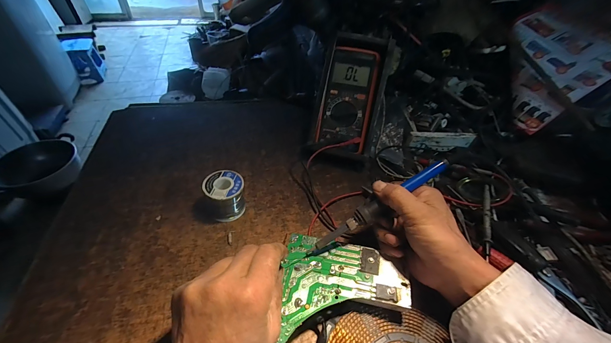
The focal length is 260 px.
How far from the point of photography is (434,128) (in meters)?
0.515

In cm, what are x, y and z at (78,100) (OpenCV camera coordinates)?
(-175.7, -54.8, 204.6)

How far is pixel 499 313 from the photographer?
0.754ft

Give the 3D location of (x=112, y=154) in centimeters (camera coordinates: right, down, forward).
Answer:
(-31.9, -2.9, 43.8)

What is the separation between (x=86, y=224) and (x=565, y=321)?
20.39 inches

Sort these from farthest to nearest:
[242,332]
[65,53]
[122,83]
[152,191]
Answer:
[122,83] > [65,53] > [152,191] > [242,332]

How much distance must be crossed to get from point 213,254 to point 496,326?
0.986ft

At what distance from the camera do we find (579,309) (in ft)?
1.051

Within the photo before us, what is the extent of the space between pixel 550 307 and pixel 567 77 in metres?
0.523

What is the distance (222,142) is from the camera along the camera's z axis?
48.9 centimetres

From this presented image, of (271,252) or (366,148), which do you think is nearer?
(271,252)

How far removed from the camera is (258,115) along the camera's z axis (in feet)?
1.853

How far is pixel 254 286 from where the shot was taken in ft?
0.668

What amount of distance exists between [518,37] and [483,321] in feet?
2.053

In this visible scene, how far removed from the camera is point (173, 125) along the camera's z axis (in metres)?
0.509

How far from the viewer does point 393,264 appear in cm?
30.2

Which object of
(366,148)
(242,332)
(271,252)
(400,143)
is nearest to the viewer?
(242,332)

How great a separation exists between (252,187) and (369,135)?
0.699 feet

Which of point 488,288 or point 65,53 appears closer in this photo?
point 488,288

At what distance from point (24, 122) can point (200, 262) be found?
187.2 cm

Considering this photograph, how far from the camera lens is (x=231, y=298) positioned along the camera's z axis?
0.648ft

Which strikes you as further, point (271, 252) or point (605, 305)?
point (605, 305)

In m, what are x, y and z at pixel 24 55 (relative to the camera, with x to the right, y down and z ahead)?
(-1.701, -0.706, 1.603)
